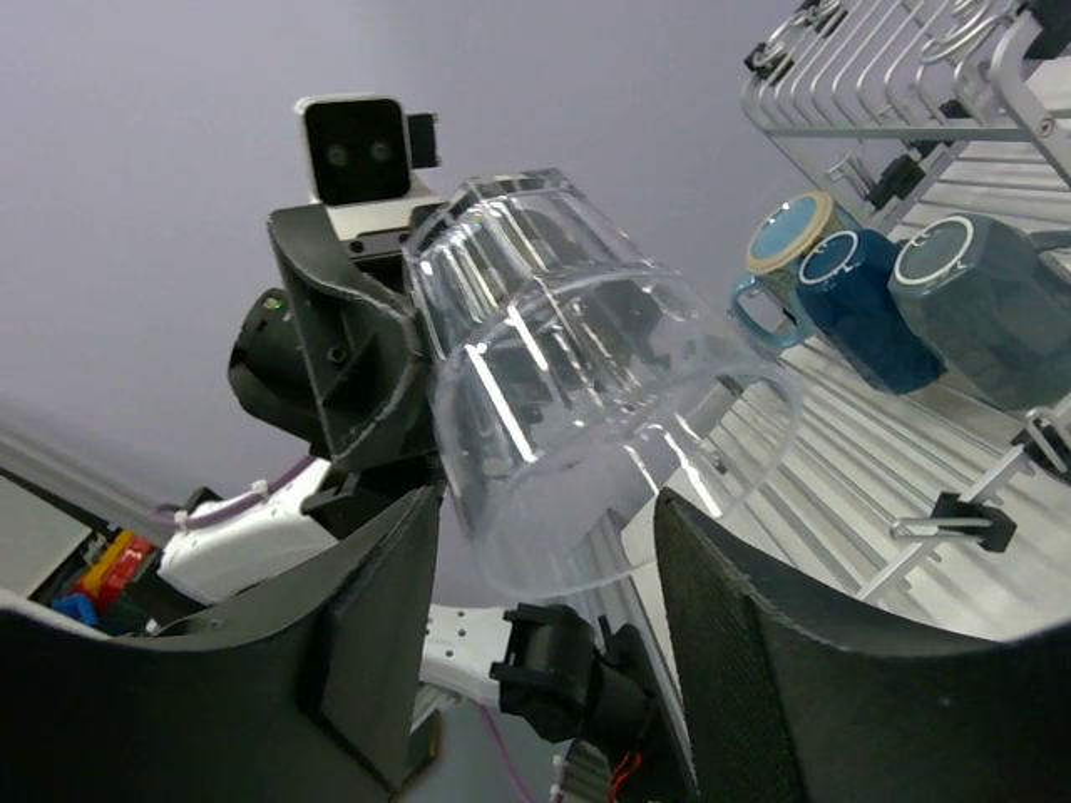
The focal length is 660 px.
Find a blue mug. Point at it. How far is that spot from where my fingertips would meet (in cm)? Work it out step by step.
Where the fingertips would meet: at (542, 491), depth ≈ 14.9 cm
Blue mug: at (842, 291), depth ≈ 44.1 cm
Forward = object depth − fingertip depth = 44.1 − 14.9 = 29.2 cm
Right of the fingertips ≈ 19.9 cm
Down from the fingertips ≈ -9.9 cm
Distance = √(forward² + right² + down²) = √(29.2² + 19.9² + (-9.9)²) = 36.7 cm
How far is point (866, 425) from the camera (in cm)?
55.9
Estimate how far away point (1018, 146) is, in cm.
60.2
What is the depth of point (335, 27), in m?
0.59
